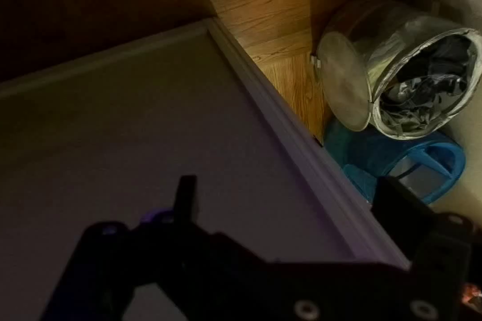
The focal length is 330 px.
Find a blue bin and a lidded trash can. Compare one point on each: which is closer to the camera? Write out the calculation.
Blue bin: at (366, 149), depth ≈ 167.8 cm
Lidded trash can: at (403, 39), depth ≈ 118.5 cm
Depths: 118.5 < 167.8
Answer: lidded trash can
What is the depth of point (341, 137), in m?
1.815
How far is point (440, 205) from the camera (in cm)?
190.3
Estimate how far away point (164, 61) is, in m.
1.145
